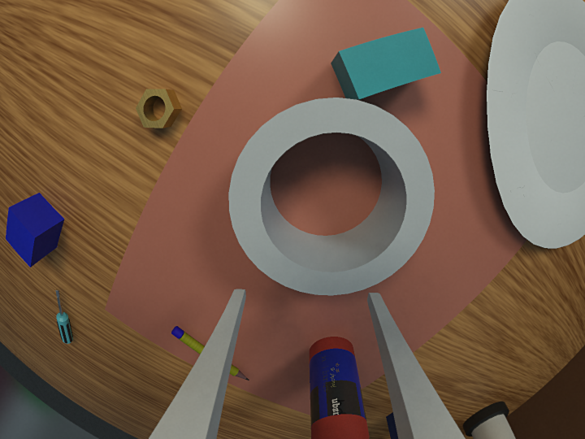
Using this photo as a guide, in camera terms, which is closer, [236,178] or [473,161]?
[236,178]

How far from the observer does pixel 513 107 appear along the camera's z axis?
0.479ft

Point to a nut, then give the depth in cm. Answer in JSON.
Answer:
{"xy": [148, 106], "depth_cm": 16.0}

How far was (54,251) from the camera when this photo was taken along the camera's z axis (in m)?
0.22

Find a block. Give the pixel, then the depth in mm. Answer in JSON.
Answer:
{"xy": [384, 63], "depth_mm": 121}

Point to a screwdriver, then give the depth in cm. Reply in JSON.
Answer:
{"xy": [63, 323], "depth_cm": 23.8}

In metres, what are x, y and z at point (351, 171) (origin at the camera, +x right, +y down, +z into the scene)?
(0.039, -0.032, 0.180)

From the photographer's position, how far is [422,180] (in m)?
0.13

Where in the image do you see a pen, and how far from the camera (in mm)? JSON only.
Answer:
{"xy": [199, 348], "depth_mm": 237}

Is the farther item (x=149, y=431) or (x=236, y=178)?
(x=149, y=431)

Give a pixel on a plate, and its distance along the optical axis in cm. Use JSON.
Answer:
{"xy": [539, 118], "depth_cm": 15.2}

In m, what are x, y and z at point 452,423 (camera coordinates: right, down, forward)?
(0.052, 0.066, 0.063)

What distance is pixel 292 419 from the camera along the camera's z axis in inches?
12.00

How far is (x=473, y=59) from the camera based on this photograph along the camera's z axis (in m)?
0.15

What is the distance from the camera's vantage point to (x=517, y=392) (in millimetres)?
312

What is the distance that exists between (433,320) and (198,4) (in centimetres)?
32.2

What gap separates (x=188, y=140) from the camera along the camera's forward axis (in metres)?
0.17

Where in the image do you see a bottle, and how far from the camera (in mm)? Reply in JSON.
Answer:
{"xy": [335, 391], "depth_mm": 180}

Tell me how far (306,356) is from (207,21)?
29.0 centimetres

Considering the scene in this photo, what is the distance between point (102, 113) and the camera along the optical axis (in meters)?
0.17

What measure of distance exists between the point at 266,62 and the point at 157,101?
0.08 metres

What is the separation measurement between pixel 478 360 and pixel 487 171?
0.802 ft

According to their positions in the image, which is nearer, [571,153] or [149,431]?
[571,153]
